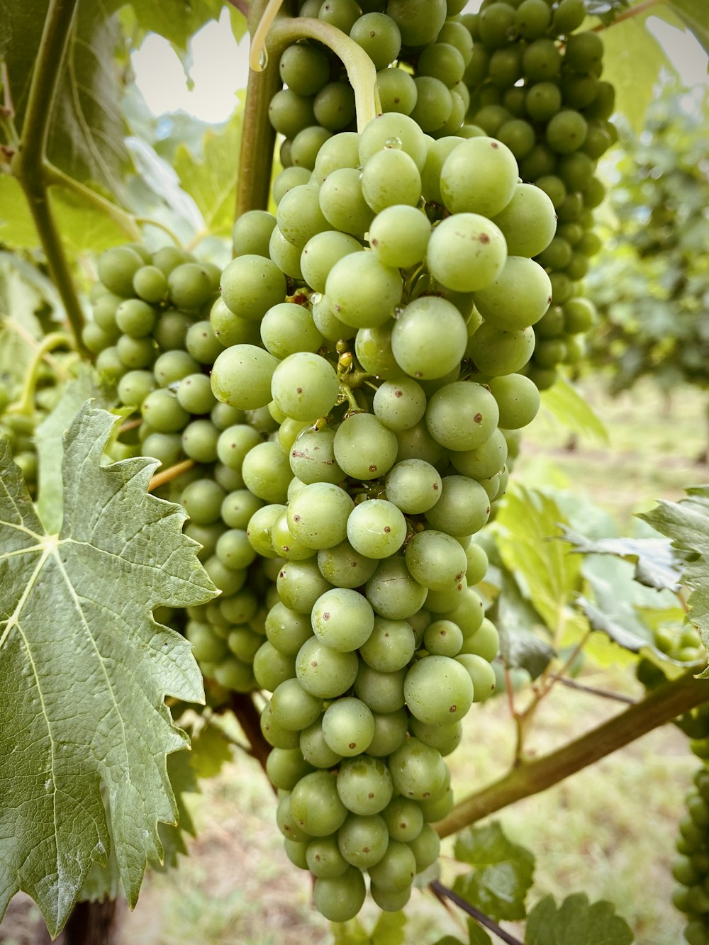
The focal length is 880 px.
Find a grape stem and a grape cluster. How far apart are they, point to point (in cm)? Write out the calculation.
Grape stem: pixel (339, 47), depth ≈ 18.0 cm
Grape cluster: pixel (381, 476), depth ≈ 17.6 cm
Offset in the image plane ≈ 8.8 cm
Depth offset = 18.0 − 17.6 = 0.4 cm
Distance = √(offset in the image plane² + depth offset²) = √(8.8² + 0.4²) = 8.8 cm
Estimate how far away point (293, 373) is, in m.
0.166
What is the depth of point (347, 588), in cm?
18.0
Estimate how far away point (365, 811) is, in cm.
18.2
